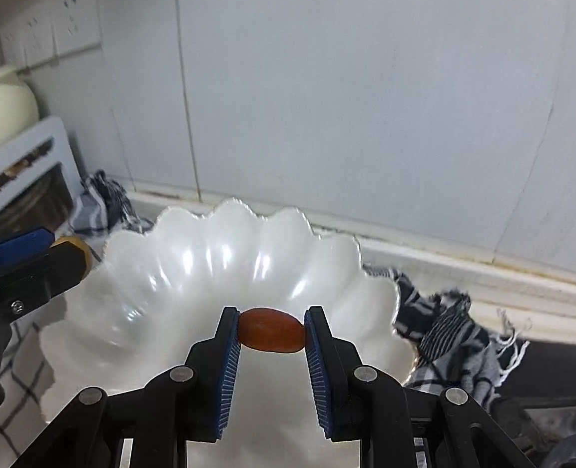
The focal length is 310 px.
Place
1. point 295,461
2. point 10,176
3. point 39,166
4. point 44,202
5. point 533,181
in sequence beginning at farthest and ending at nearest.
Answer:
point 44,202
point 39,166
point 10,176
point 533,181
point 295,461

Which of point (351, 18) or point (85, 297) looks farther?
point (85, 297)

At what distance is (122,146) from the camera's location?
0.327 m

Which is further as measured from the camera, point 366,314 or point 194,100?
point 194,100

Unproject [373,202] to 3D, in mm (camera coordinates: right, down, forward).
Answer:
(82, -30, 286)

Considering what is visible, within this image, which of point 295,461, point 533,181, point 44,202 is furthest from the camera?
point 44,202

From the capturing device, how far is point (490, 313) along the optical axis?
0.285 m

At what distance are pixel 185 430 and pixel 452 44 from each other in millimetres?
265

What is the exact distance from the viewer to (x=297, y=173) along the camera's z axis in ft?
0.954

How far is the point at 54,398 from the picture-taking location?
0.144 m

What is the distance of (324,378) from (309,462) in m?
0.148

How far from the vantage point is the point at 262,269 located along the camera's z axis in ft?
0.982

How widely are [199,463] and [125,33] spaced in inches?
15.24

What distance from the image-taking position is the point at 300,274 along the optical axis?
0.958 ft

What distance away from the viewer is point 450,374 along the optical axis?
0.218 meters

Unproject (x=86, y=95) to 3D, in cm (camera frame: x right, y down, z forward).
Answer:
(-24.4, -17.0, 28.9)

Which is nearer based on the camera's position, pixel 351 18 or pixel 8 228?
pixel 351 18

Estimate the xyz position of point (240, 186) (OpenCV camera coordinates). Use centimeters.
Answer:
(-5.0, -5.0, 32.0)

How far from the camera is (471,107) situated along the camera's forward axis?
0.200 m

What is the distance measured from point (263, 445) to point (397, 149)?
0.258 meters

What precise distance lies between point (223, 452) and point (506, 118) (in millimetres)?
340

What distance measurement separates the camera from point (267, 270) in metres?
0.298

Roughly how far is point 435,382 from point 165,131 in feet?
1.170
